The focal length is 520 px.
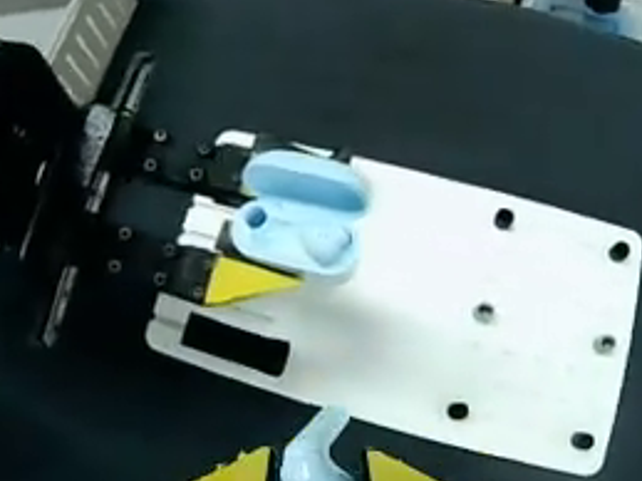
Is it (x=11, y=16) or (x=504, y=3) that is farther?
(x=11, y=16)

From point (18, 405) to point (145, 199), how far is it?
18.4 cm

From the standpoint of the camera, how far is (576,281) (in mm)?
298

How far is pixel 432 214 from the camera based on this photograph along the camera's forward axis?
32.4cm

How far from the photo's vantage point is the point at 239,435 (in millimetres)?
305

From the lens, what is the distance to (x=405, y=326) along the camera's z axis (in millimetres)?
305

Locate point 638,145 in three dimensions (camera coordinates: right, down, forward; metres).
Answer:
(0.231, -0.071, 0.328)

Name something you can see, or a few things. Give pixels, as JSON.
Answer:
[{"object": "small pale-blue earbud", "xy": [311, 464]}]

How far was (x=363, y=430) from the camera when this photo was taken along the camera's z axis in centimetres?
29.6

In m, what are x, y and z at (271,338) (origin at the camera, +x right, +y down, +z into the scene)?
(-0.029, 0.057, 0.299)

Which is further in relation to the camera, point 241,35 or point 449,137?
point 241,35

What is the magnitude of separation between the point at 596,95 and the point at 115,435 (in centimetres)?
42.0

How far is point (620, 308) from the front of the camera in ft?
0.946

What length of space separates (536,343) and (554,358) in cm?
1.4

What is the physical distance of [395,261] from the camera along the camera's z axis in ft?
1.044

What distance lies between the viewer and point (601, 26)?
1.013 m

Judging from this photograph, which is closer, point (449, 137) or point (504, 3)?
point (449, 137)

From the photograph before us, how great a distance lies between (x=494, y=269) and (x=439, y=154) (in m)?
0.088
